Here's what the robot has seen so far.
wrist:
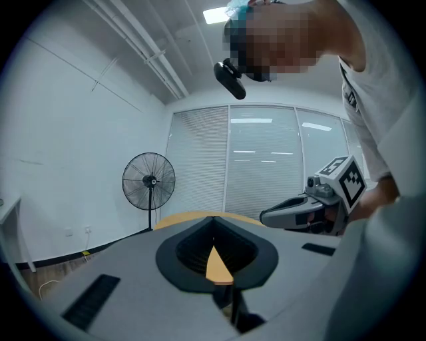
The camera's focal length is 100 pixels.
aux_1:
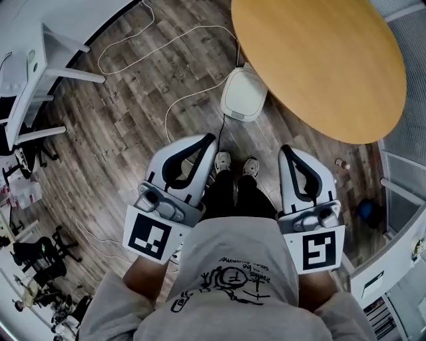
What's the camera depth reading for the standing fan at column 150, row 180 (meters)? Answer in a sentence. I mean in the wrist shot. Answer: The standing fan at column 150, row 180 sits 1.29 m from the camera.
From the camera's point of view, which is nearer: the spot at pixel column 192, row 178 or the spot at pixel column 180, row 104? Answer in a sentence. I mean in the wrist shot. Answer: Of the spot at pixel column 192, row 178 and the spot at pixel column 180, row 104, the camera is closer to the spot at pixel column 192, row 178.
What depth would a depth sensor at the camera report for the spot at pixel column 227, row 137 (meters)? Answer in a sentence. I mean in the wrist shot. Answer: The distance between the lens and the spot at pixel column 227, row 137 is 1.52 m.
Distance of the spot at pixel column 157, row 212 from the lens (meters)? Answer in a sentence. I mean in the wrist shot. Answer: The scene depth at the spot at pixel column 157, row 212 is 1.67 m.
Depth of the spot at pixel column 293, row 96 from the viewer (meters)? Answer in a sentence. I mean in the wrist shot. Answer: From where the picture was taken, the spot at pixel column 293, row 96 is about 1.31 m away.
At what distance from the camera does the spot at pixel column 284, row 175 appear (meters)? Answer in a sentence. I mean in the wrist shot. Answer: From the lens, the spot at pixel column 284, row 175 is about 1.26 m away.
